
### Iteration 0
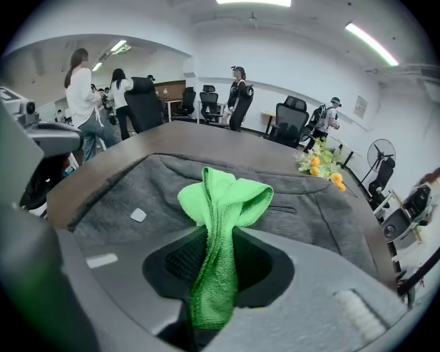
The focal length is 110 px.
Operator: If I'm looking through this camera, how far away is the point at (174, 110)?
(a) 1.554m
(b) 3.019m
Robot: (b)
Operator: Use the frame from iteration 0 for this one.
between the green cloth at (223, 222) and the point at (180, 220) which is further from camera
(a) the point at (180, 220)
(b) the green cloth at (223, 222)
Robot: (a)
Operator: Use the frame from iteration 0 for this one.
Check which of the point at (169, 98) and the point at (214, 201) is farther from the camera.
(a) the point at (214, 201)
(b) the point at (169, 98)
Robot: (b)

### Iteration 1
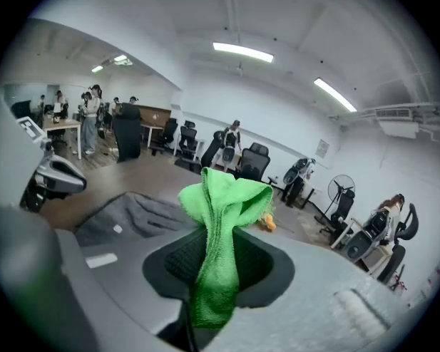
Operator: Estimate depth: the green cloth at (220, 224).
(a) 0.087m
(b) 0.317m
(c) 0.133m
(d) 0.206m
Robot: (a)
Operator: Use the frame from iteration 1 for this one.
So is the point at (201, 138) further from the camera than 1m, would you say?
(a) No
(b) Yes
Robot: (b)
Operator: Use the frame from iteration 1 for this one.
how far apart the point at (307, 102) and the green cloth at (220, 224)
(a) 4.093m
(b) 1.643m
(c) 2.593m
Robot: (a)
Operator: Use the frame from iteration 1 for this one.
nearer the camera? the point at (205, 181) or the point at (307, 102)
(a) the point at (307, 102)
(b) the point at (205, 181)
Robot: (b)
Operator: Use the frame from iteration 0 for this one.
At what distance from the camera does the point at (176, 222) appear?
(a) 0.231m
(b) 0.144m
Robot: (b)
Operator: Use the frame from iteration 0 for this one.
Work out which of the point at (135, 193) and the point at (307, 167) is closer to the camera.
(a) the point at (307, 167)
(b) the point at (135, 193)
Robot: (b)
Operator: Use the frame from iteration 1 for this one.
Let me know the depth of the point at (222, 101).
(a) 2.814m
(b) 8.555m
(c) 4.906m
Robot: (a)
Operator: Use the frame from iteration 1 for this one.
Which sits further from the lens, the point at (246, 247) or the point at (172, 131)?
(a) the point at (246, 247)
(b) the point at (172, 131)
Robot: (b)
